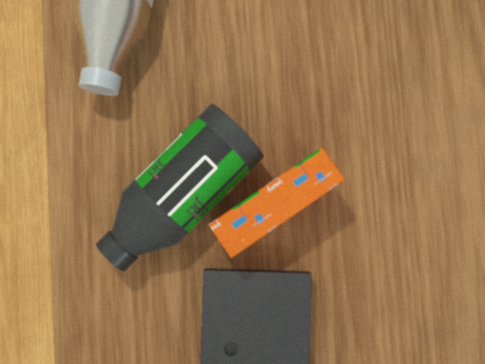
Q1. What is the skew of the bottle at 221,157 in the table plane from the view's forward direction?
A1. Approx. 45 degrees

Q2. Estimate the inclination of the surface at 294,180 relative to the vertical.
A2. Approx. 90 degrees

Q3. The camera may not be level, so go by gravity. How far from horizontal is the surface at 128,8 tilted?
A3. Approx. 39 degrees

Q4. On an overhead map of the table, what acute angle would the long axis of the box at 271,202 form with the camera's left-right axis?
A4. Approx. 34 degrees

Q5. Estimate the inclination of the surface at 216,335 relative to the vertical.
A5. Approx. 90 degrees

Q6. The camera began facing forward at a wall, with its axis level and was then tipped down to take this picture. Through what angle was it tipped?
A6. Approx. 85 degrees

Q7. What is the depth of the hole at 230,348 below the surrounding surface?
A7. Approx. 0.5 cm

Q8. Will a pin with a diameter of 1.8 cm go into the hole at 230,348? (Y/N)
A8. N

